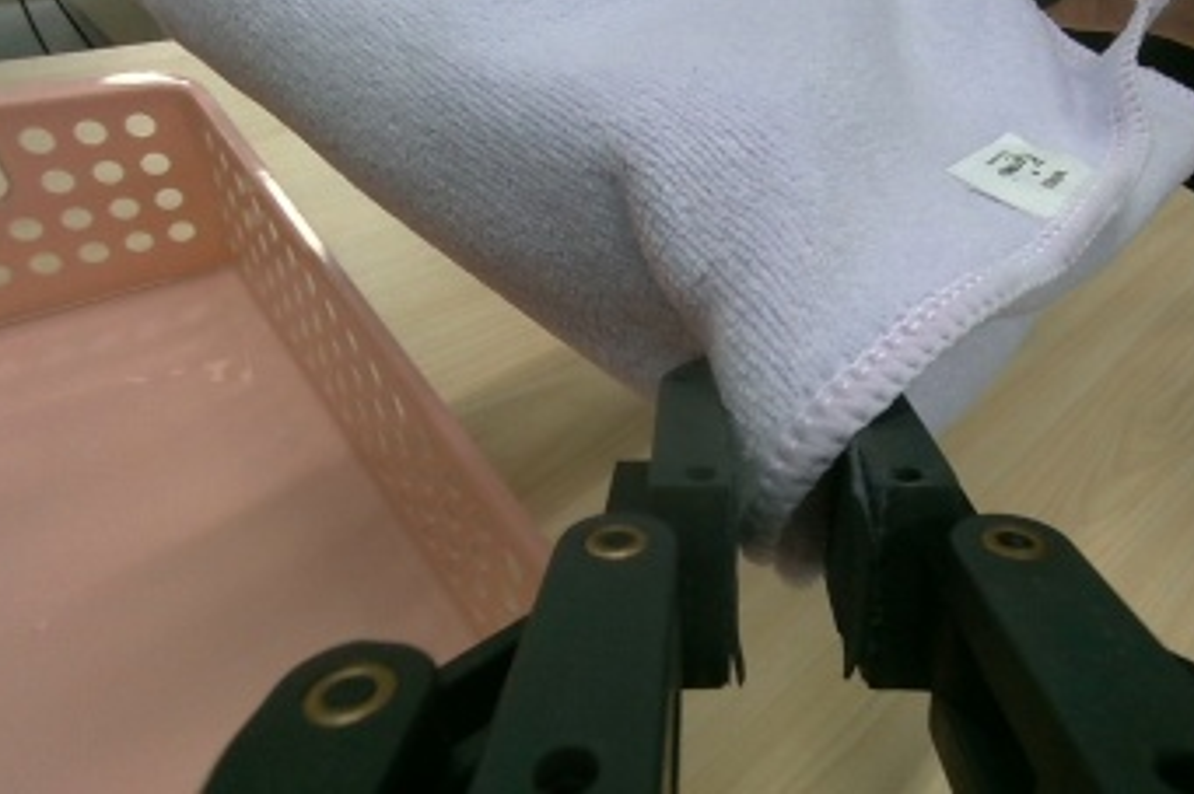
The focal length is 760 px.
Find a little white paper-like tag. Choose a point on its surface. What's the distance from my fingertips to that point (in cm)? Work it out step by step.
Where the fingertips would meet: at (765, 425), depth ≈ 11.4 cm
Little white paper-like tag: at (1024, 176), depth ≈ 11.9 cm
Ahead = object depth − fingertip depth = 11.9 − 11.4 = 0.5 cm
Right of the fingertips ≈ 4.1 cm
Down from the fingertips ≈ -3.9 cm
Total distance = √(ahead² + right² + down²) = √(0.5² + 4.1² + (-3.9)²) = 5.7 cm
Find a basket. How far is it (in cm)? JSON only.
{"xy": [169, 477], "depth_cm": 26.2}
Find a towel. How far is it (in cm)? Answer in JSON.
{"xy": [695, 166], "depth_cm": 9.7}
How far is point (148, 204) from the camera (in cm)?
29.7
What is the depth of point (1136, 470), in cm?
36.3
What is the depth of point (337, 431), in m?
0.29
